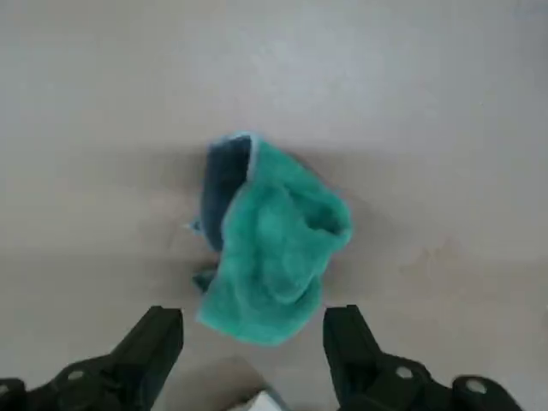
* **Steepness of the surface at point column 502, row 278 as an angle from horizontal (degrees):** 0°
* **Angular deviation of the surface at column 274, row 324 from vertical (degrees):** 82°
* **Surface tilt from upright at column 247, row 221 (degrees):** 75°
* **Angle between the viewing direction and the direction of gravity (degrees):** 15°
